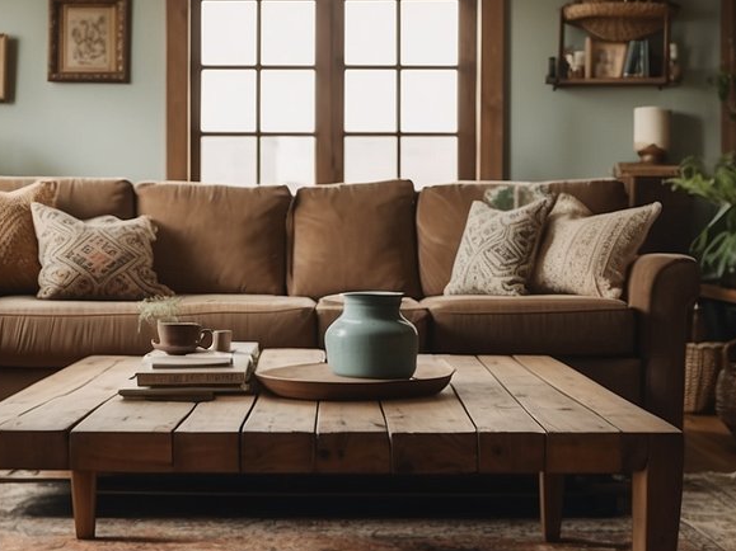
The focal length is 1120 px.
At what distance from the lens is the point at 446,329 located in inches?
134

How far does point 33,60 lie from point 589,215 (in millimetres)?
3043

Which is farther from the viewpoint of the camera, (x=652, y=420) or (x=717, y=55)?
(x=717, y=55)

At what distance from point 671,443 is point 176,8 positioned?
4372 mm

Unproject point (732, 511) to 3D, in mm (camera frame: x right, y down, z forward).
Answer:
(963, 626, 3004)

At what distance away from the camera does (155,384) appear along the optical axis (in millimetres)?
2137

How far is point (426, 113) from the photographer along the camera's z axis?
5.75m

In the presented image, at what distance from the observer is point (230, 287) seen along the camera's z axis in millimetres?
3959

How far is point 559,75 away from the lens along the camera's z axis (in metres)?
5.60

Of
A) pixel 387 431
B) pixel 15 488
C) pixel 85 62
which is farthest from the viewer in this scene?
pixel 85 62

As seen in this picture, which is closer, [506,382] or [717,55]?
[506,382]

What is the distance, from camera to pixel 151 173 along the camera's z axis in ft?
18.4

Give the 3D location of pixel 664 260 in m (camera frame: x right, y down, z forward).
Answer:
(0.86, -0.04, 3.31)

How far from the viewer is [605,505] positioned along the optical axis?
9.97 ft

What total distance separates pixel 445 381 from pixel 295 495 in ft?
3.43

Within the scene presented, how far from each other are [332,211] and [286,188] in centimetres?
25

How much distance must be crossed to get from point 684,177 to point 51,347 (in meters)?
3.02

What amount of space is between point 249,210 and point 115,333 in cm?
99

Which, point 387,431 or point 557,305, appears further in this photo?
point 557,305

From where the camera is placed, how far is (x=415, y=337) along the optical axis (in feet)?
7.46

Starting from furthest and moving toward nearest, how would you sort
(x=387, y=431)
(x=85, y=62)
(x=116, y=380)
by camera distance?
(x=85, y=62) > (x=116, y=380) > (x=387, y=431)

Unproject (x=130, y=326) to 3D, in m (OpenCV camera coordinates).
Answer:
(-0.70, 0.15, 3.25)

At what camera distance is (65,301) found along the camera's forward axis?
11.3 feet
